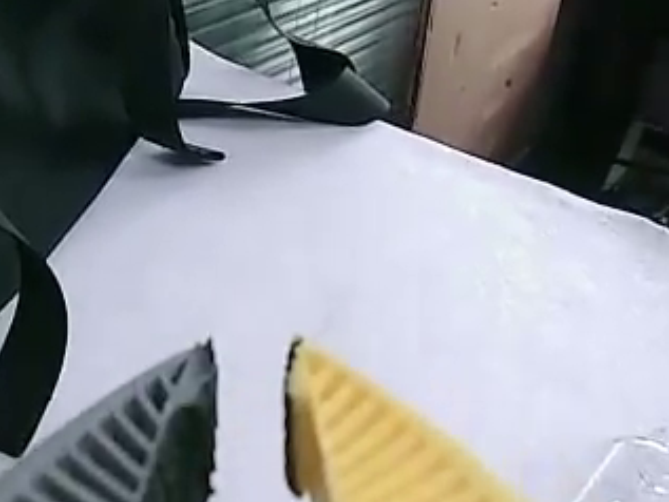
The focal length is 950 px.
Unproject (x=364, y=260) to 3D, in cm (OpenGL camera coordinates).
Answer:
(1.4, -0.4, -44.0)

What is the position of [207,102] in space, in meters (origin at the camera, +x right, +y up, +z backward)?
(-0.072, 0.084, -0.533)

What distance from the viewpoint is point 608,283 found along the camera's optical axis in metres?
0.45

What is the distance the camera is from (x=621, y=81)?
1.84m

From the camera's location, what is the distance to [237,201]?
1.526 ft

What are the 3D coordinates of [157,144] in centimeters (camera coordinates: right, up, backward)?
(-8.9, 5.3, -47.0)

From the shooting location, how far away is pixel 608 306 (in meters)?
0.44

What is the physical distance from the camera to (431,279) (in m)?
0.43

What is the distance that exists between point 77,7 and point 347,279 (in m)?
0.19

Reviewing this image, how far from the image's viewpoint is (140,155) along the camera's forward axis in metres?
0.49

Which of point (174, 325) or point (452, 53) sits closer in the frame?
point (174, 325)

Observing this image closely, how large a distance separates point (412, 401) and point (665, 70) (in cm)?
163.0

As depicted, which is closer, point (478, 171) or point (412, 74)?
point (478, 171)

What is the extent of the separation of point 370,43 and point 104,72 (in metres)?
0.57

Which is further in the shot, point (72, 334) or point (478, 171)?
point (478, 171)

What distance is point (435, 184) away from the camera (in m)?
0.50

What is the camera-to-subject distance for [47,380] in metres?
0.33

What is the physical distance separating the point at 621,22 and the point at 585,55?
0.15m

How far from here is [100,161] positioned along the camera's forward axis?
1.470 ft

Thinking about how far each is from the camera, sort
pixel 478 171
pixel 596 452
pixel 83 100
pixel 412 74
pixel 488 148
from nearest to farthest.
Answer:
pixel 596 452, pixel 83 100, pixel 478 171, pixel 412 74, pixel 488 148

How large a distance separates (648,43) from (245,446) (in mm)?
1665

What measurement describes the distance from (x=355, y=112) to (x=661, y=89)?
1.47 meters

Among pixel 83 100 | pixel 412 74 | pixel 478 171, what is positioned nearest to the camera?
pixel 83 100
